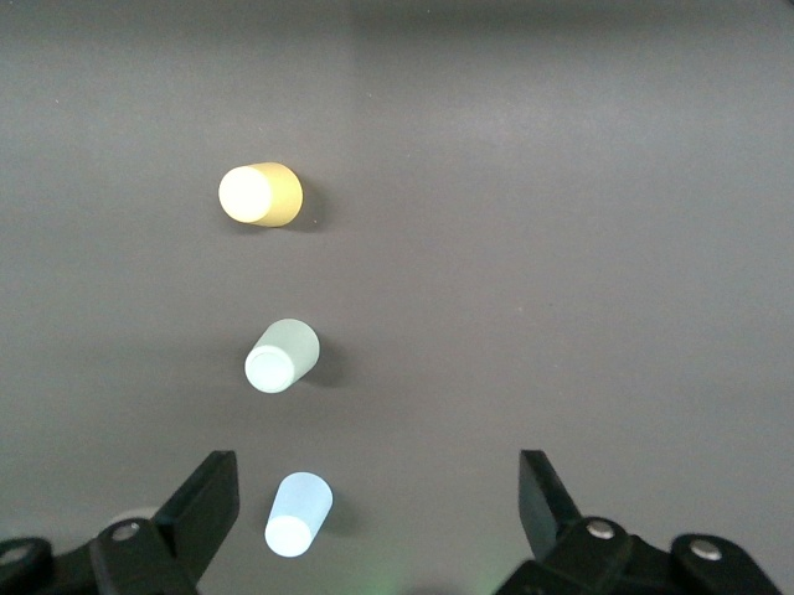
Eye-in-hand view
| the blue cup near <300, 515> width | 7 cm. |
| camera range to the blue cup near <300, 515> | 58 cm. |
